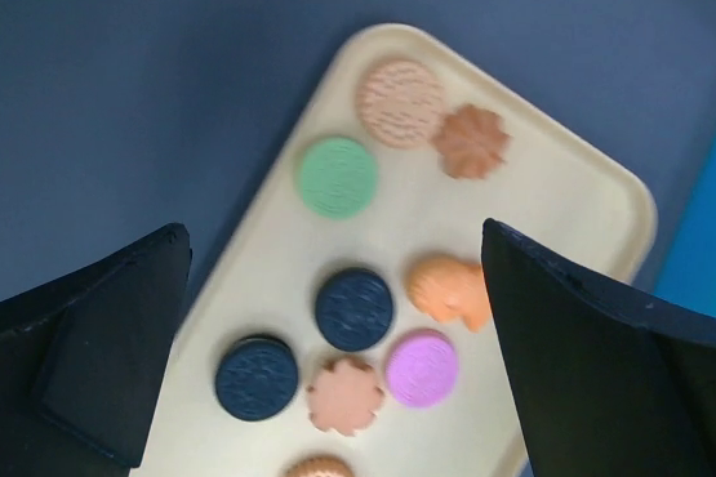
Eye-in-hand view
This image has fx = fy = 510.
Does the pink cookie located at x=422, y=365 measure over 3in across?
no

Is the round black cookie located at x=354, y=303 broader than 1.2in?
yes

